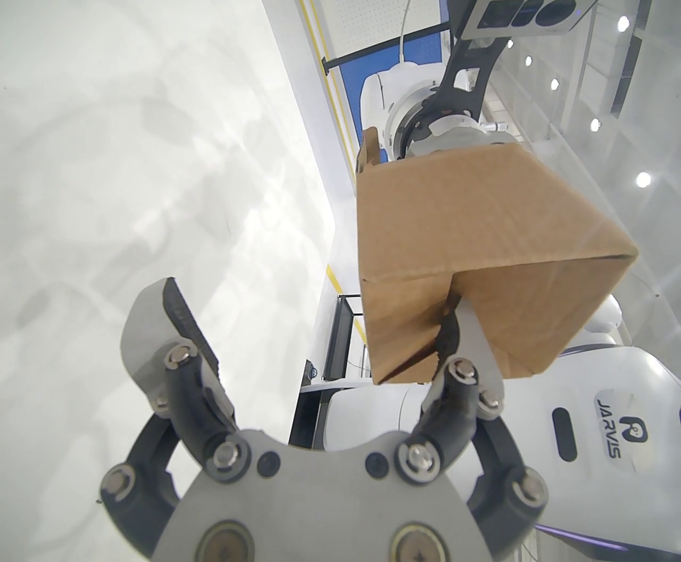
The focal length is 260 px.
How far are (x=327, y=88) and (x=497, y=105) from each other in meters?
4.613

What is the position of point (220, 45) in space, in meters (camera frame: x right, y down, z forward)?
(-0.126, -0.288, 0.287)

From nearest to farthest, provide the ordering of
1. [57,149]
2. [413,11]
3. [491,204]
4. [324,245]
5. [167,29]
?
[491,204] → [57,149] → [167,29] → [324,245] → [413,11]

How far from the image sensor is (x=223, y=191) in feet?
0.963

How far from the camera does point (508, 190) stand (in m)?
0.091

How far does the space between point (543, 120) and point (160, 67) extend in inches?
249.50

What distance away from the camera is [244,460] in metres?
0.056

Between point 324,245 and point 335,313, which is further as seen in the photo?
point 335,313

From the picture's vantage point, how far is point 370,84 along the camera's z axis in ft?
0.865

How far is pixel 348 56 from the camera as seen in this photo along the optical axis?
7.448ft

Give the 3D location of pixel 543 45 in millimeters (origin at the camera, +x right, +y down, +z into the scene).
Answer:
(3677, -4044, 3790)

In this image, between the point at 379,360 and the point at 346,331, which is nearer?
the point at 379,360

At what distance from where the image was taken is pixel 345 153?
2.952 metres

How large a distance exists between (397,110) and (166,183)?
216mm

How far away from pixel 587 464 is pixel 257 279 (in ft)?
1.609

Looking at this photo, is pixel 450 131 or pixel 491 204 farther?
pixel 450 131

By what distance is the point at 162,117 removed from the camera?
0.220 metres

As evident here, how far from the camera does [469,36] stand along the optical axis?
12.2 cm

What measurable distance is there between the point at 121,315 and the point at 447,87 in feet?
0.977

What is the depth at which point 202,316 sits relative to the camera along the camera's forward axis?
0.259m

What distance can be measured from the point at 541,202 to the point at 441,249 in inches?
1.67

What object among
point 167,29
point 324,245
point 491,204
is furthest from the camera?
point 324,245

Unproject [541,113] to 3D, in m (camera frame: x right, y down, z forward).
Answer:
(3.879, -3.077, 4.237)
